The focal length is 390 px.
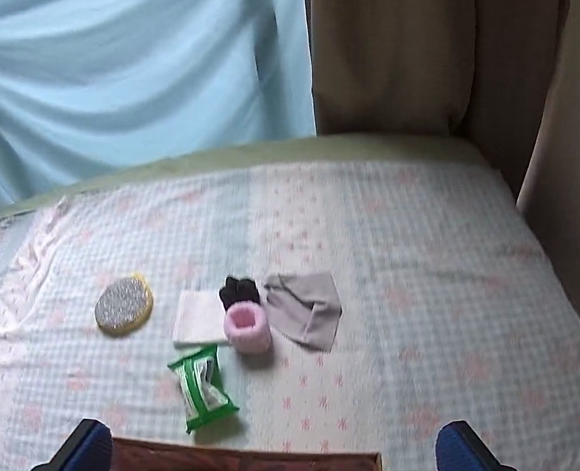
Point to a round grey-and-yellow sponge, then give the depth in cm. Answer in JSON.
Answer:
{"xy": [124, 305], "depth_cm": 58.8}

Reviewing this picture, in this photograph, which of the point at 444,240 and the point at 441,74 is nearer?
the point at 444,240

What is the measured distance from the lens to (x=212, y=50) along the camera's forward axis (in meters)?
0.93

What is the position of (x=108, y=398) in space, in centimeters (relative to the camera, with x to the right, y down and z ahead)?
(-26.6, 22.8, 47.8)

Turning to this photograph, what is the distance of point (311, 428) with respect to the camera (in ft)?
1.41

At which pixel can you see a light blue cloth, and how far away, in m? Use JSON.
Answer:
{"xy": [108, 62], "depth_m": 0.898}

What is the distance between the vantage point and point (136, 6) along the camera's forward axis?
2.640ft

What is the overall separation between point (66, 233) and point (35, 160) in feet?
1.75

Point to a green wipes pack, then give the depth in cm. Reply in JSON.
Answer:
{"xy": [202, 384], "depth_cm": 44.9}

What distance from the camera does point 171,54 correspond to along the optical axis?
0.92 metres

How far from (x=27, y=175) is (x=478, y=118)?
1.36 meters

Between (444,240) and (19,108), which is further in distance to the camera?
(19,108)

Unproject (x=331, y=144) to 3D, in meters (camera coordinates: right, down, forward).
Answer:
(0.092, -0.207, 0.849)

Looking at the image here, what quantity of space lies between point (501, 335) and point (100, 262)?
704mm

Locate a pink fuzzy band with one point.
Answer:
(248, 329)

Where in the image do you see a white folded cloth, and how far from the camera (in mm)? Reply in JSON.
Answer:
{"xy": [199, 317], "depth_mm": 561}

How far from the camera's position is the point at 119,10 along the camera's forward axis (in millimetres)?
804

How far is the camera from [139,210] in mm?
764

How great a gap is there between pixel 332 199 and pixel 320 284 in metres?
0.20

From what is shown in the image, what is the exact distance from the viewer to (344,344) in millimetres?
508

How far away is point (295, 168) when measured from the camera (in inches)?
31.01

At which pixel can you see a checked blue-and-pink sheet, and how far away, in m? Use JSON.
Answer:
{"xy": [428, 357], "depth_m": 0.475}
